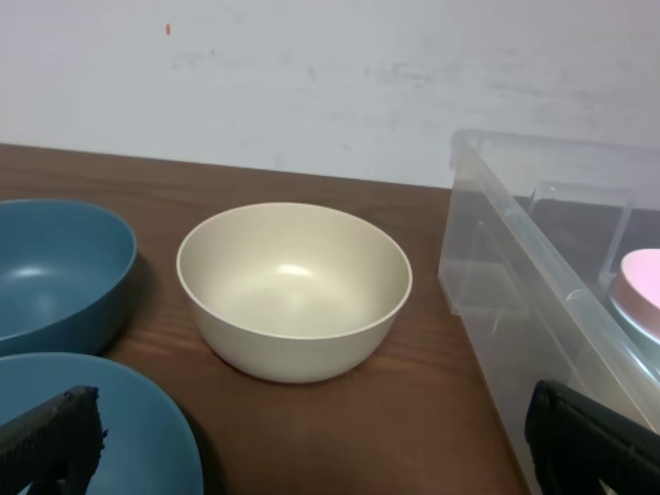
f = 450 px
- Am I right that the point at (283,312) is closer to the camera than the point at (59,171), or not? (yes/no)
- Yes
- Which of the point at (553,197) and the point at (377,191) is at the front, depth-wise?
- The point at (553,197)
- Has the point at (626,322) got more than 6.1 in of space between it and the camera? (yes/no)
- Yes
- Taking depth into account, what's the distance between the point at (553,197) and the point at (528,68) (inches)?
- 8.2 in
- what is distance between the point at (283,312) and the point at (626,322)
I need it in inches.
- 9.2 in
